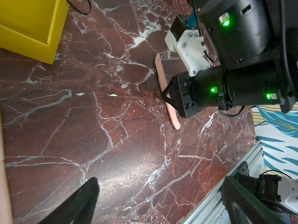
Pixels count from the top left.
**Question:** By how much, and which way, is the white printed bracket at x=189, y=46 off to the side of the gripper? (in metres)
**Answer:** 0.048 metres to the right

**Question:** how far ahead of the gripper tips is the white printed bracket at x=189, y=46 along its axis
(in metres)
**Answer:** about 0.165 metres

